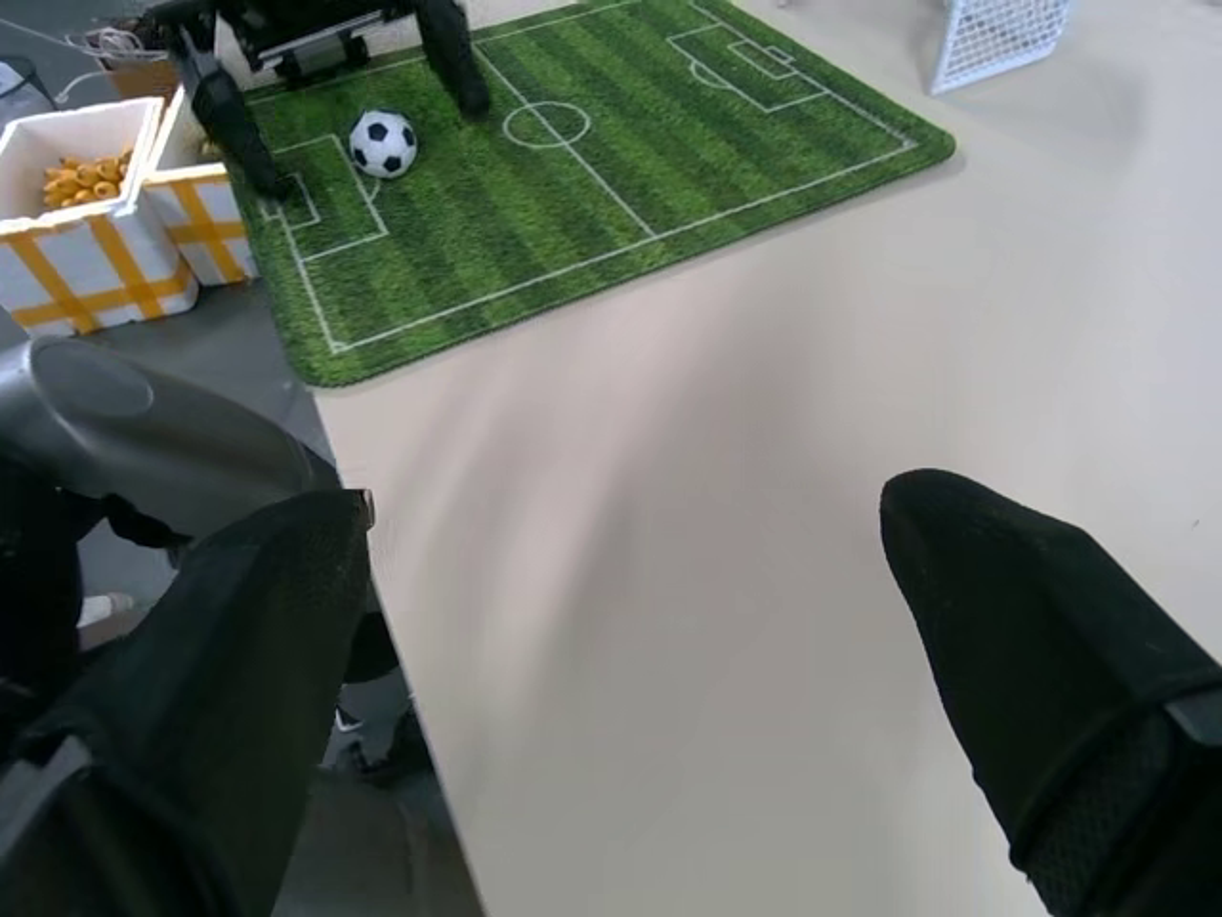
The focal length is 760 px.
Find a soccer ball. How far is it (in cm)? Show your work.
Location: (379, 144)
Edge pixels: (350, 145), (417, 145)
Apparent span = 417 − 350 = 67 px
Physical span ≈ 2.4 cm
Depth = focal length × physical span ÷ apparent span = 760 × 2.4 ÷ 67 = 27.2 cm
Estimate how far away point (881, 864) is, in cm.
13.3
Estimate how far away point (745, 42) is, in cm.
33.7
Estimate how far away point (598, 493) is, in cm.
19.0
